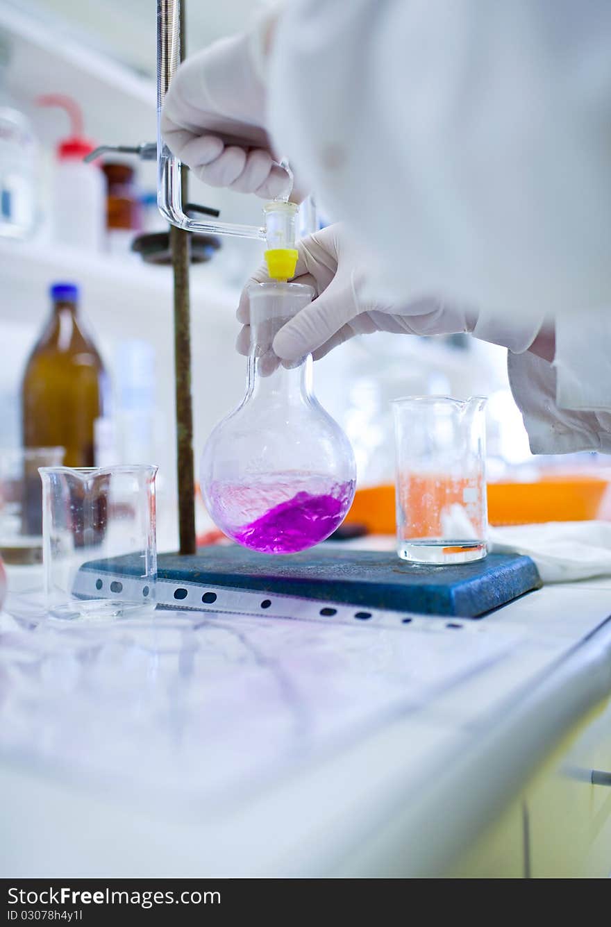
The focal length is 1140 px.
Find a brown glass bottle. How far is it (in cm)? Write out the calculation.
Location: (64, 384)
Endpoints: (64, 284), (64, 464)
Apparent size = 464 - 284 = 180 px
Real size ≈ 16.5 cm
Depth = focal length × real size / apparent size = 1140 × 16.5 / 180 = 104.5 cm
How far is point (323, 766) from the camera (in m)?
0.407
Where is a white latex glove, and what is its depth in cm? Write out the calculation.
Location: (345, 303)
Endpoints: (241, 296), (475, 314)
Apparent size = √((475 - 241)² + (314 - 296)²) = 235 px
Real size ≈ 13.5 cm
Depth = focal length × real size / apparent size = 1140 × 13.5 / 235 = 65.5 cm
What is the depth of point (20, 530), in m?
0.935
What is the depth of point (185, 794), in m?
0.387
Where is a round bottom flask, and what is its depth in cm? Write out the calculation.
Location: (278, 446)
Endpoints: (274, 282), (278, 551)
Apparent size = √((278 - 274)² + (551 - 282)²) = 269 px
Real size ≈ 14.0 cm
Depth = focal length × real size / apparent size = 1140 × 14.0 / 269 = 59.3 cm
